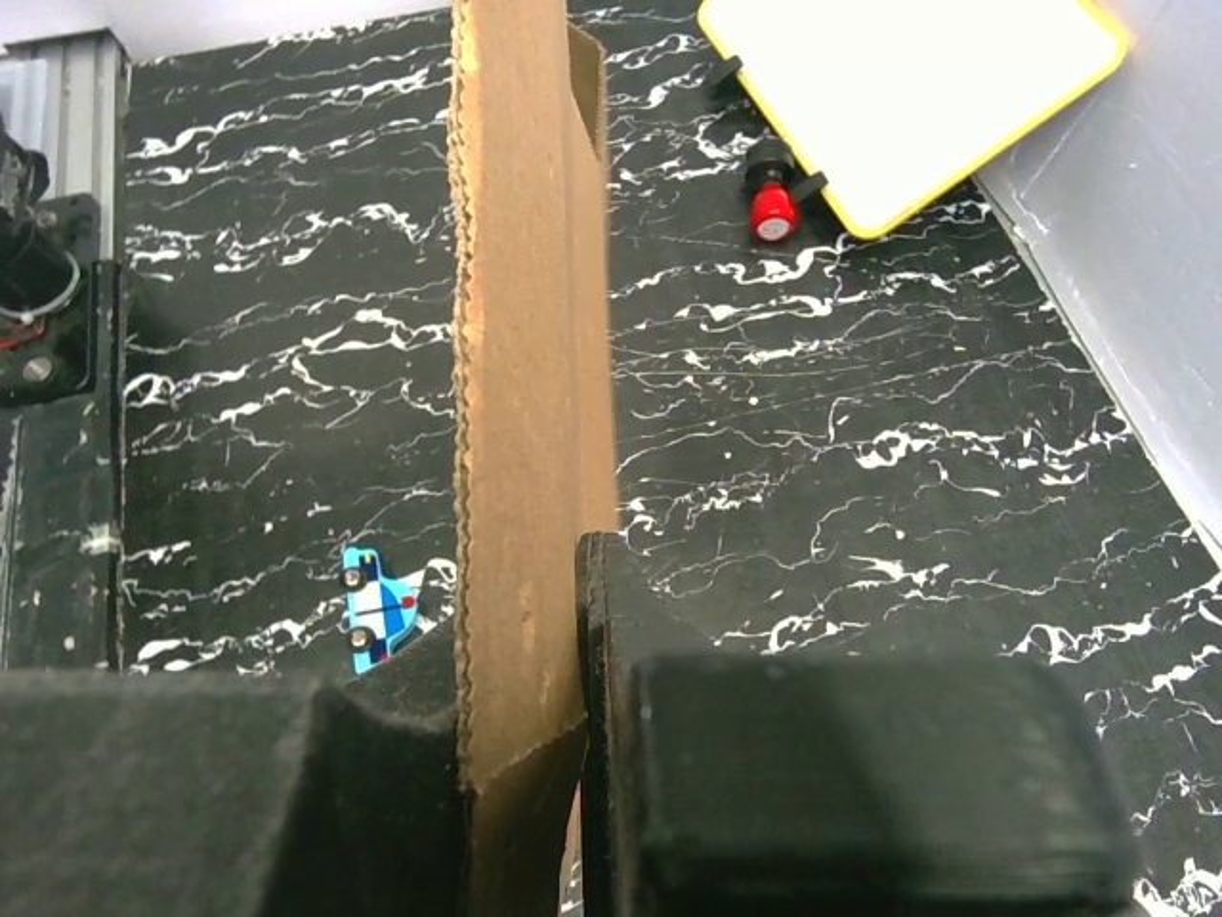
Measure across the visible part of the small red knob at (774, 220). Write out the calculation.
Actual size ≈ 4.4 cm
Opposite edges: (774, 184), (774, 241)
Size in pixels = 241 - 184 = 57 px
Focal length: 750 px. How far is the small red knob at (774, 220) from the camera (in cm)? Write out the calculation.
Distance = focal length * actual size / size in pixels = 750 * 4.4 / 57 = 57.9 cm
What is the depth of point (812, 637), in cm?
47.2
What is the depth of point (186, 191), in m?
0.632
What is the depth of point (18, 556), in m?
0.496
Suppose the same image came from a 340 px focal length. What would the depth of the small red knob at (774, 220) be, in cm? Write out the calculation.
Distance = focal length * actual size / size in pixels = 340 * 4.4 / 57 = 26.2 cm
